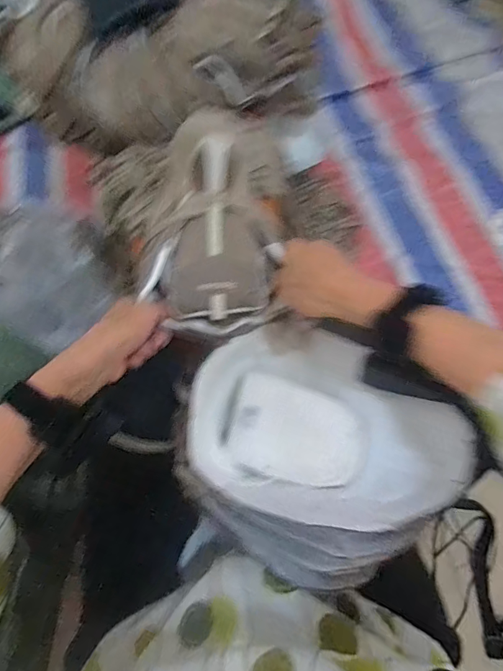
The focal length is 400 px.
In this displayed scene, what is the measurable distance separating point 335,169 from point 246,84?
0.442 metres

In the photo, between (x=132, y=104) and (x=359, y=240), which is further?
(x=359, y=240)

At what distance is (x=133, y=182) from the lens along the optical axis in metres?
0.580

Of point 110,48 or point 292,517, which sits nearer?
point 292,517

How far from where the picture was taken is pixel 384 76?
0.985 meters

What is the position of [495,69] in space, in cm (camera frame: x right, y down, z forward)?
(61.8, -67.4, 94.0)

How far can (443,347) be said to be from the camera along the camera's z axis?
265 millimetres

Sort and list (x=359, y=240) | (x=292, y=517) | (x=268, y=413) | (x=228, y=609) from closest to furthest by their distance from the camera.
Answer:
1. (x=292, y=517)
2. (x=228, y=609)
3. (x=268, y=413)
4. (x=359, y=240)

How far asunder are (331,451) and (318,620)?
122mm

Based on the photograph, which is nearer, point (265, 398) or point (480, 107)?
point (265, 398)

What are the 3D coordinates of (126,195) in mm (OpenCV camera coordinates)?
(-188, -213, 584)

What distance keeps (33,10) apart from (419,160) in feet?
2.735

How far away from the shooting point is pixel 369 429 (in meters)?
0.342

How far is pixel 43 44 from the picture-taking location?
0.497 metres

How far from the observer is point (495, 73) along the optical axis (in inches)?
36.76

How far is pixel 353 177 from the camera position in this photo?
922 millimetres

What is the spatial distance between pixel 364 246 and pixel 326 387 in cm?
58.5

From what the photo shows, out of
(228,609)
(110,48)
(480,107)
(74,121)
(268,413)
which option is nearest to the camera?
(228,609)

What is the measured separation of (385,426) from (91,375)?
9.70 inches

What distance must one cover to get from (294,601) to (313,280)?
0.259 metres

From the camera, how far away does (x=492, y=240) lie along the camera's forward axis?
88.0cm

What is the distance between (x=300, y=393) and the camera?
391mm

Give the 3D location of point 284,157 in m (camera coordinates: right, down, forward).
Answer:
(0.076, -0.405, 0.866)
